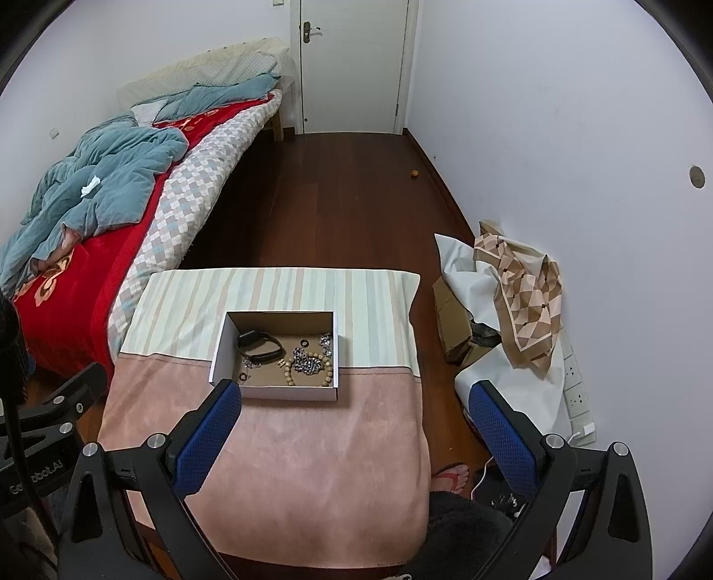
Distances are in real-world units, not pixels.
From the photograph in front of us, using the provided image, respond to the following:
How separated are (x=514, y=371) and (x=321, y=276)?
610 mm

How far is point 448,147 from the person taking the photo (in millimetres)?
1348

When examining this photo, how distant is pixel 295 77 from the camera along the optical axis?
1571mm

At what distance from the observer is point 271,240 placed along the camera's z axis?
125.1 cm

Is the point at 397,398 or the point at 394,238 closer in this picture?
the point at 397,398

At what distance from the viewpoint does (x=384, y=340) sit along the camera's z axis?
0.471m

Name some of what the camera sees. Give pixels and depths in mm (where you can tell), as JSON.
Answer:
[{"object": "black band", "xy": [261, 345]}, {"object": "open cardboard box", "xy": [284, 392], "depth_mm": 367}, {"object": "white door", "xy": [354, 67], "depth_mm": 1567}, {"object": "table", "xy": [312, 468], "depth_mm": 343}, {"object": "white power strip", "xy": [575, 392], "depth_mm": 571}, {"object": "brown diamond-patterned scarf", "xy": [525, 303], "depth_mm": 699}]

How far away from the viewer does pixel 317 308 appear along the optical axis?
19.75 inches

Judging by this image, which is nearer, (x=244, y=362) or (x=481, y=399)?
(x=481, y=399)

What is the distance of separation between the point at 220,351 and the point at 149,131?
107.3 centimetres

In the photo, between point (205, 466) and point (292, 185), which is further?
point (292, 185)

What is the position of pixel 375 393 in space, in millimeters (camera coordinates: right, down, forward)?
(33, 141, 416)

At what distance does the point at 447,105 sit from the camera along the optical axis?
121.6 centimetres

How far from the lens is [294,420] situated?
38.4cm

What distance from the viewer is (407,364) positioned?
44.8cm

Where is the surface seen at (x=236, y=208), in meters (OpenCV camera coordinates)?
(-0.664, -0.535, 1.391)

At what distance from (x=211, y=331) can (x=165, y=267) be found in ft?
0.902

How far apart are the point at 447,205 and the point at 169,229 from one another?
140.3 centimetres
